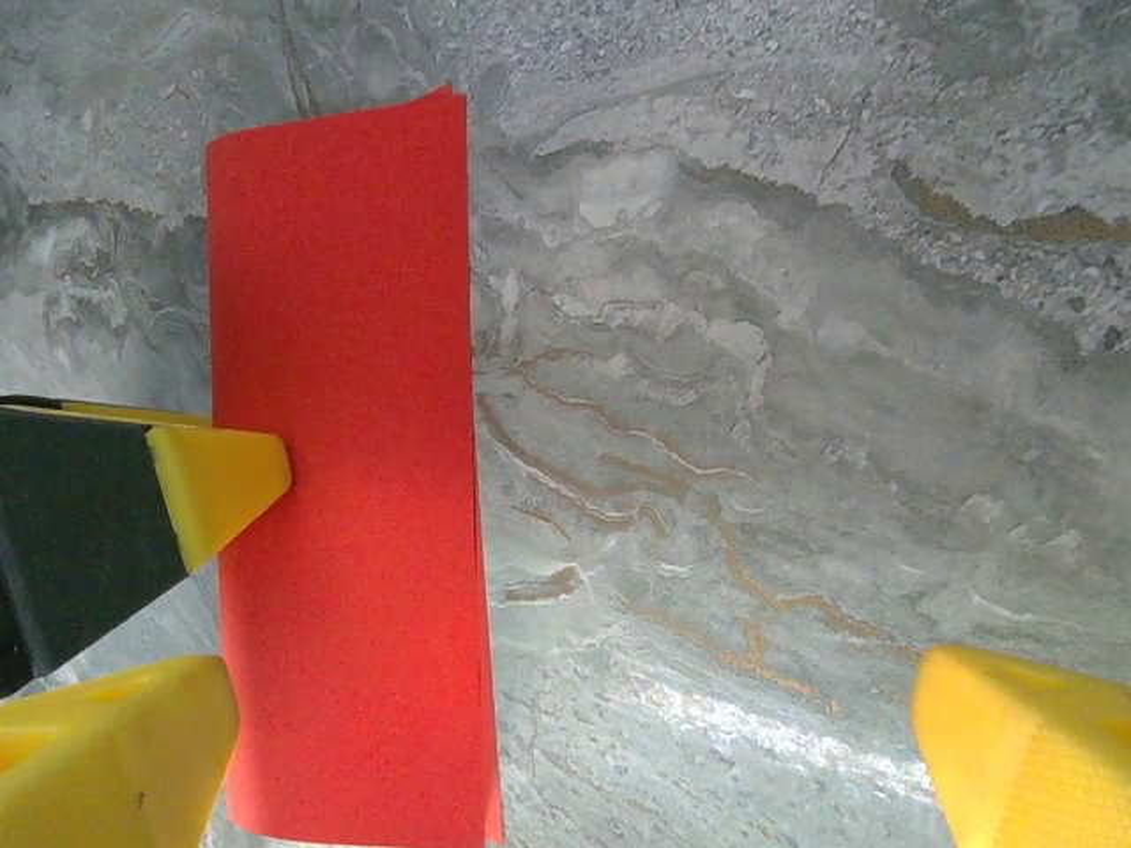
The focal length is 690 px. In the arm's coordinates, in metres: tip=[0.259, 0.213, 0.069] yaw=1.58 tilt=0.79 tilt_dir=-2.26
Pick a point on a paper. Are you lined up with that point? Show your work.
Paper: at (363, 601)
Spot straight below the gripper: (740, 609)
Offset right in the image ~ -0.105 m
Offset up in the image ~ -0.009 m
Image right, in the arm's axes = (cos(yaw), sin(yaw)) = (cos(1.58), sin(1.58)) = (-0.009, 1.000)
Image up, in the arm's axes = (-sin(yaw), cos(yaw)) = (-1.000, -0.009)
Move = offset right * image right + offset up * image up = -0.105 * (-0.009, 1.000) + (-0.009) * (-1.000, -0.009) = (0.010, -0.105) m
Target = tip + move = (0.259, 0.213) + (0.010, -0.105) = (0.269, 0.108) m
Length of the move = sqrt(0.010**2 + (-0.105)**2) = 0.105 m
Lined up (within 0.02 m)? 0.105 >= 0.02, so no
